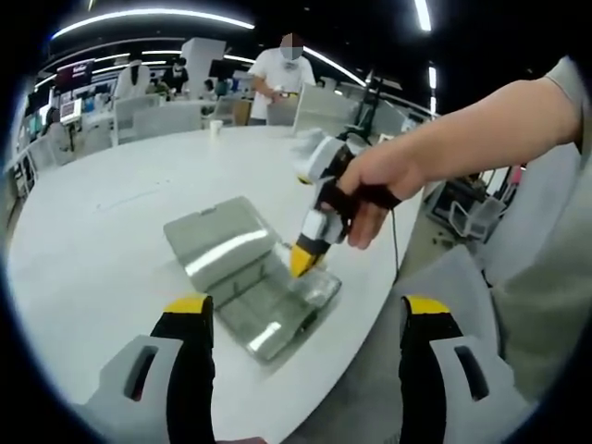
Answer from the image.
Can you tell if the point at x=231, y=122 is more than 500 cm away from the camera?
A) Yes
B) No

B)

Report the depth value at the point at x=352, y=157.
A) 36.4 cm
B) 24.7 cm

B)

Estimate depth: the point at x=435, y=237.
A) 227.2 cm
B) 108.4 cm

A)

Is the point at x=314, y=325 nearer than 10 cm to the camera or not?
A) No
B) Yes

A)

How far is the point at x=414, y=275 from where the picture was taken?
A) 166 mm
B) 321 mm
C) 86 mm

B)

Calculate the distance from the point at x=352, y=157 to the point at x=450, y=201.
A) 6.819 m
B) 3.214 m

B)

